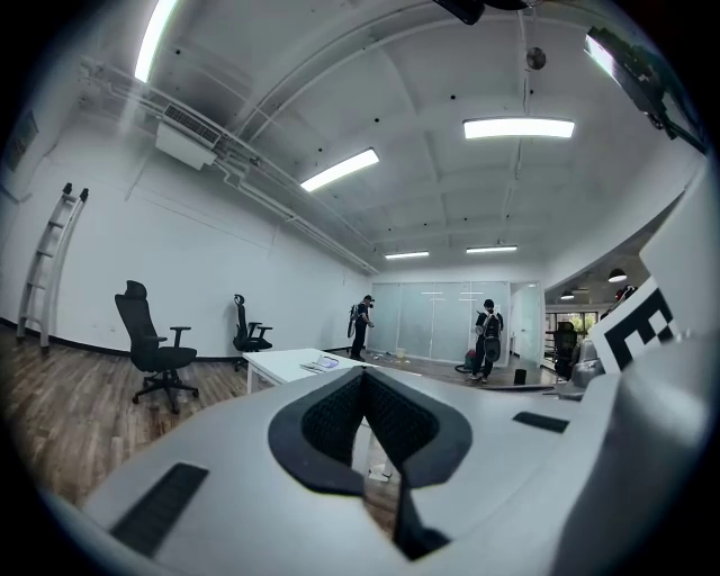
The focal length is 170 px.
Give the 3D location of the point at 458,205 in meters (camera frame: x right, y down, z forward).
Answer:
(2.146, -1.788, 3.230)

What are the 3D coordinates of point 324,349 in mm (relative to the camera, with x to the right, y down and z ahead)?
(-902, 1572, 4039)

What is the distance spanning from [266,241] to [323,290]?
1.768 metres

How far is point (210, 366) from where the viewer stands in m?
1.835

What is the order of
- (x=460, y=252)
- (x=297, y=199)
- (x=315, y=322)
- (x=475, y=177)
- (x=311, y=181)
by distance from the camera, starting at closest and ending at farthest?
(x=311, y=181)
(x=475, y=177)
(x=297, y=199)
(x=315, y=322)
(x=460, y=252)

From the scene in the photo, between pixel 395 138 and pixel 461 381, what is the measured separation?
417.4 cm

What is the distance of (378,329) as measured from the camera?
528.0cm

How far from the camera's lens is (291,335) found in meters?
3.282

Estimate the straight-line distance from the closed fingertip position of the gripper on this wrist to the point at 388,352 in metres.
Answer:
5.228

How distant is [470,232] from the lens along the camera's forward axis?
397.1cm

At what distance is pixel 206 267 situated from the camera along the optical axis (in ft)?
6.586

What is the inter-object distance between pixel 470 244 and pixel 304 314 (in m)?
4.913

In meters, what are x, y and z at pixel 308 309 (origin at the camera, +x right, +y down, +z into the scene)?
(-1.162, 0.528, 3.685)

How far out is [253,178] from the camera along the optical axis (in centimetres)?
234.1

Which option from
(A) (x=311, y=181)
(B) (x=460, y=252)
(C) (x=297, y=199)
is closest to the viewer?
(A) (x=311, y=181)

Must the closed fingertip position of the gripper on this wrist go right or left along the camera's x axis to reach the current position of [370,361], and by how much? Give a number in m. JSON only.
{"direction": "right", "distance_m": 0.224}

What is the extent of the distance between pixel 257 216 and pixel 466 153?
3.723 meters

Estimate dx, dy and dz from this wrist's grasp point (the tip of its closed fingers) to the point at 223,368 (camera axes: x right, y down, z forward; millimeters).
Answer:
(-1988, 1132, 1803)

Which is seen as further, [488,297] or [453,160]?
[488,297]

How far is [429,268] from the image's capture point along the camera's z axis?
4.952 metres

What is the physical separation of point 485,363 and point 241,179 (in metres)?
5.101

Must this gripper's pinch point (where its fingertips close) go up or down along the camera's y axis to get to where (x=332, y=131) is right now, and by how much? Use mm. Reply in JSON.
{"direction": "up", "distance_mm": 2334}

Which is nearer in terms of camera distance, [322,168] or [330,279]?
[322,168]

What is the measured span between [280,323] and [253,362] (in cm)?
255.6

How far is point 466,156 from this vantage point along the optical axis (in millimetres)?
2085

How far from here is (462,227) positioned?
363.8cm

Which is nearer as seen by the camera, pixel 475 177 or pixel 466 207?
pixel 475 177
